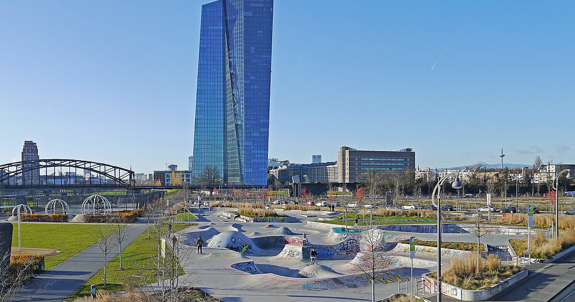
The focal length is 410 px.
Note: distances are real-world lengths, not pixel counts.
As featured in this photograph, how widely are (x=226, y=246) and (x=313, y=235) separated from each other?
36.6ft

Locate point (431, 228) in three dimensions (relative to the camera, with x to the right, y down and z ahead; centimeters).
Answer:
(1485, 800, 4281)

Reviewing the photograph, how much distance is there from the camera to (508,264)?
23641mm

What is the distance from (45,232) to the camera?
44750 millimetres

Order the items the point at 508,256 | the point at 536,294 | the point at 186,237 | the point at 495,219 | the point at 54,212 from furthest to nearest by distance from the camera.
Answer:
the point at 54,212 → the point at 495,219 → the point at 186,237 → the point at 508,256 → the point at 536,294

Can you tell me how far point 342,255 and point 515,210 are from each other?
125 ft

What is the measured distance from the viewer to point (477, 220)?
88.8 ft

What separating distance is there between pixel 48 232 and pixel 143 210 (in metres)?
20.5

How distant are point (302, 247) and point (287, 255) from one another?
123cm

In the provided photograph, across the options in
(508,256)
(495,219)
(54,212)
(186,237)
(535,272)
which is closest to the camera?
(535,272)

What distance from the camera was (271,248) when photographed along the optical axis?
37.4 m

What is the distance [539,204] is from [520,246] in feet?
142

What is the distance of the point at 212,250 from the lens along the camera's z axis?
99.6ft

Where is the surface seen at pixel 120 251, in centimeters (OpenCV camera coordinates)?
(-1003, 601, 2478)

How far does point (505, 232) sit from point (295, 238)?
66.9 feet

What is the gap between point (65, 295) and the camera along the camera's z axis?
19656 millimetres

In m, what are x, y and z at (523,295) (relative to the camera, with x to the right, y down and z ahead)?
(10.74, 6.59, 18.88)

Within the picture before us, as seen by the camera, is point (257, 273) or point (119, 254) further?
point (119, 254)

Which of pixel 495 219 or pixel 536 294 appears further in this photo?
pixel 495 219

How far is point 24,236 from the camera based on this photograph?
41.8m

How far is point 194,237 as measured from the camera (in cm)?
3656

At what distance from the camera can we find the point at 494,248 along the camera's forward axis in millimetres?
30531

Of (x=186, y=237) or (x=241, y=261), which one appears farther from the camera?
(x=186, y=237)
